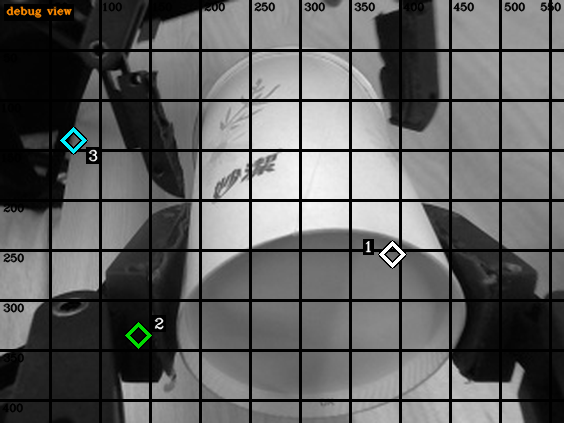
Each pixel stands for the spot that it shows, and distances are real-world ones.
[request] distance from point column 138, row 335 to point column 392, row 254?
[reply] 4.7 centimetres
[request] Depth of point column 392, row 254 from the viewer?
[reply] 6.5 centimetres
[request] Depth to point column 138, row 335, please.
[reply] 6.7 centimetres
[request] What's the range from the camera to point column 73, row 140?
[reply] 32.8 centimetres
